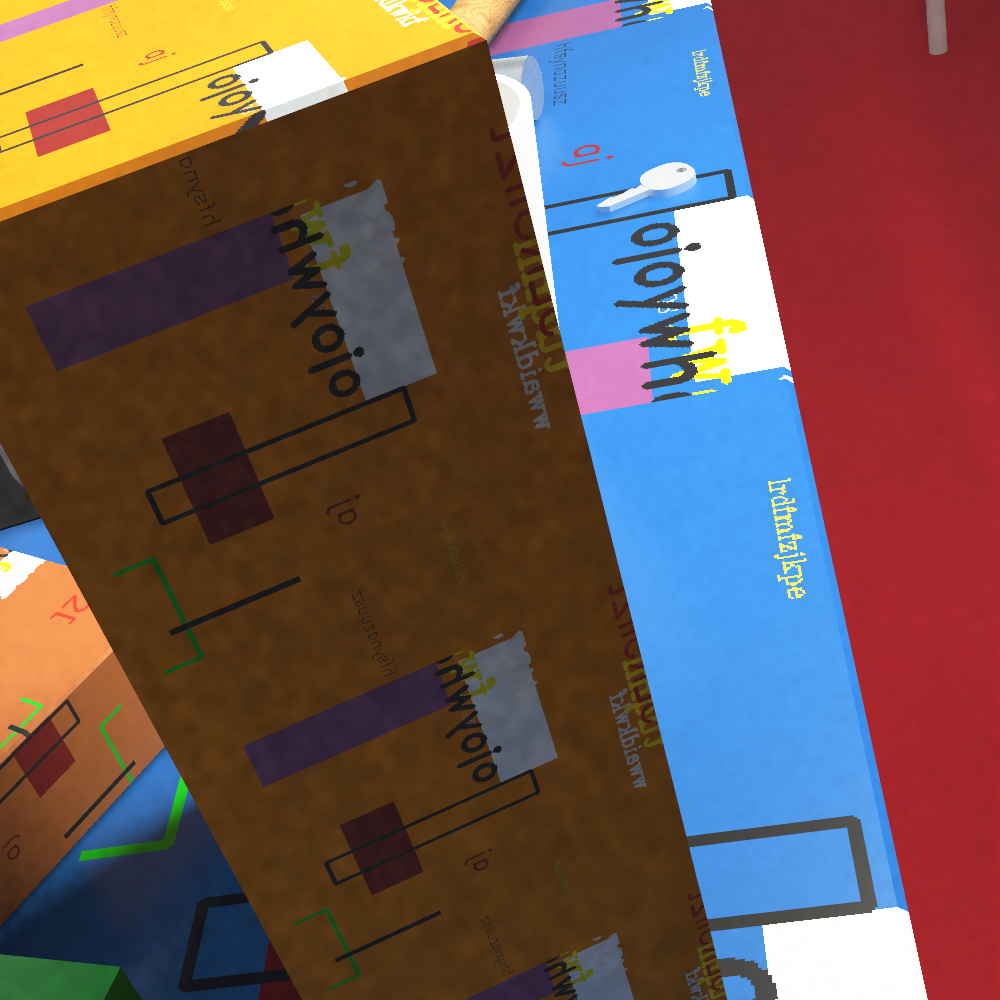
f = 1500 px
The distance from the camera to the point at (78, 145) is 138mm.
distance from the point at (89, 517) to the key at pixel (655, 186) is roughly 441mm
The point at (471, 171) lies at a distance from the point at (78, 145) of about 36mm.
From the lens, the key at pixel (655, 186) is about 561mm away.
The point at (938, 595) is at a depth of 1439mm.
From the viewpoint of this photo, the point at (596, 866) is 200mm away.
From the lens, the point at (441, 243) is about 146mm away.
